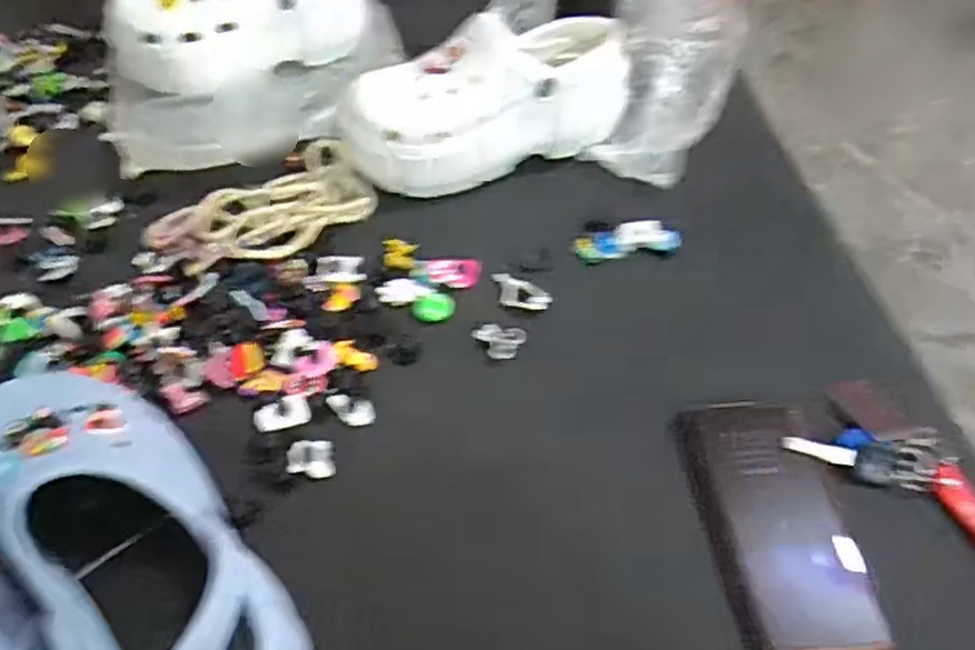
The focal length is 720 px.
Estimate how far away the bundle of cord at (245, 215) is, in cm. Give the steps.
Endpoints: (162, 256), (350, 165)
Actual span ≈ 17.9 cm
Apparent span = sqrt((350 - 162)^2 + (256 - 165)^2) = 209 px
Distance from the camera = focal length * actual span / apparent span = 720 * 17.9 / 209 = 61.7 cm
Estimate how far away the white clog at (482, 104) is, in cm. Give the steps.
Endpoints: (340, 144), (627, 52)
Actual span ≈ 25.6 cm
Apparent span = sqrt((627 - 340)^2 + (144 - 52)^2) = 301 px
Distance from the camera = focal length * actual span / apparent span = 720 * 25.6 / 301 = 61.2 cm
